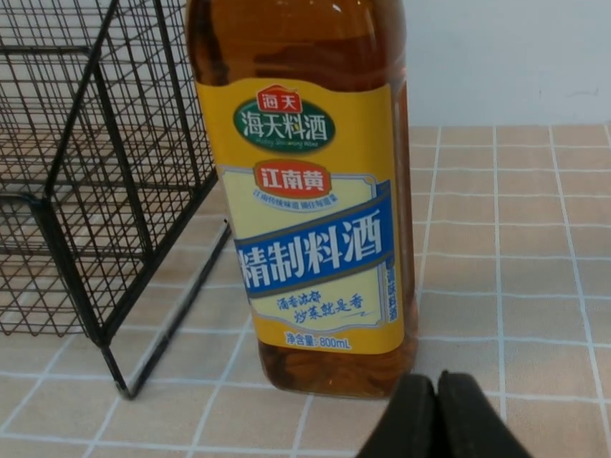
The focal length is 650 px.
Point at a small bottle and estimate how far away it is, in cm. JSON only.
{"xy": [294, 44], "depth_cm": 22.6}
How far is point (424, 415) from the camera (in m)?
0.098
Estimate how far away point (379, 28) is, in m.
0.226
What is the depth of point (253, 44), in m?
0.228
